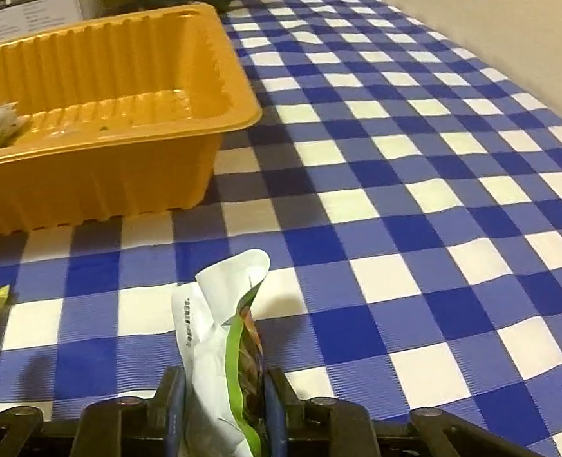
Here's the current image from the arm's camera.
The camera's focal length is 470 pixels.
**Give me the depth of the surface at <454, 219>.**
26.2 cm

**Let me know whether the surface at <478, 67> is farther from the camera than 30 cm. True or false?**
True

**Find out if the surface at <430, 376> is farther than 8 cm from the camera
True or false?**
True

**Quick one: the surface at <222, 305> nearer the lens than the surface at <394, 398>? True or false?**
True

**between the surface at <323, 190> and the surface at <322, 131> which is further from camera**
The surface at <322, 131>

